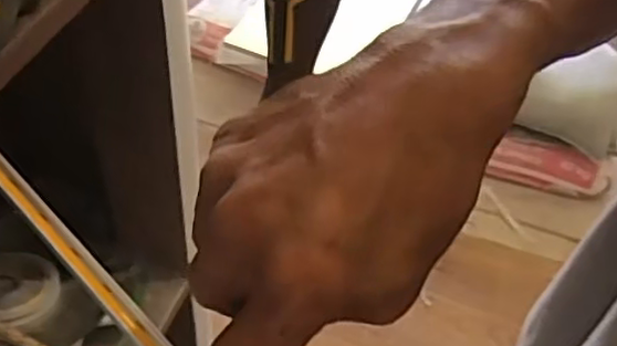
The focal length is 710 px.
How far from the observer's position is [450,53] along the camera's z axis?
0.258 metres

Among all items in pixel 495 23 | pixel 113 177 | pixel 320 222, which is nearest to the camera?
pixel 320 222

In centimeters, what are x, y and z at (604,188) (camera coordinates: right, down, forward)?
(62.4, 2.7, 168.2)

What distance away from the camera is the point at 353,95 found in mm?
253

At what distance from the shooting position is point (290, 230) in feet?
0.751

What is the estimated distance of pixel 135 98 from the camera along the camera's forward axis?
0.786m

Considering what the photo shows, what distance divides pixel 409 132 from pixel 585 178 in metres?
1.559

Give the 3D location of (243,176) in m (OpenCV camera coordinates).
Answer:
(-0.022, 0.001, 0.242)

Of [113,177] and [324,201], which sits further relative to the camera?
[113,177]

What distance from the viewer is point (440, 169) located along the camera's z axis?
24.3cm

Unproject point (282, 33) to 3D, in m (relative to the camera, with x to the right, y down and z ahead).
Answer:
(-0.011, -0.058, 0.294)

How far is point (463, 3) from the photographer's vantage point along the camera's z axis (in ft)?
0.940

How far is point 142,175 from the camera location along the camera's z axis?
0.851 m

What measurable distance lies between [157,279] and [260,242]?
0.658 metres

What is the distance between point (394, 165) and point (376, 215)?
0.017 meters

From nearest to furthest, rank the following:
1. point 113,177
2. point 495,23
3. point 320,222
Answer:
point 320,222 → point 495,23 → point 113,177

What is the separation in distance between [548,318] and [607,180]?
50.51 inches

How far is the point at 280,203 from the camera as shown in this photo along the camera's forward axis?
0.233 meters

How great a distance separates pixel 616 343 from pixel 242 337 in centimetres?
20.0

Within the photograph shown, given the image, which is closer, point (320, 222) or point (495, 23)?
point (320, 222)

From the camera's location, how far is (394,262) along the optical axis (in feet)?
0.773

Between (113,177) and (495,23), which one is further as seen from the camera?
(113,177)

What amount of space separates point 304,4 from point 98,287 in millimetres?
152
